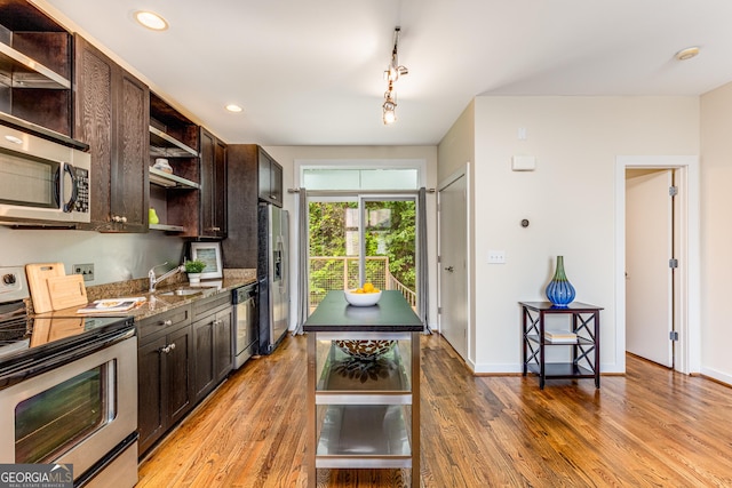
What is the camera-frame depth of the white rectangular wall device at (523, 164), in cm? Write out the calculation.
Edge pixels: (511, 163), (536, 163)
Actual size across the view: about 23.8 cm
Size in pixels = 536 - 511 = 25 px
Focal length: about 330 px
Depth = focal length * actual size / size in pixels = 330 * 23.8 / 25 = 314.2 cm
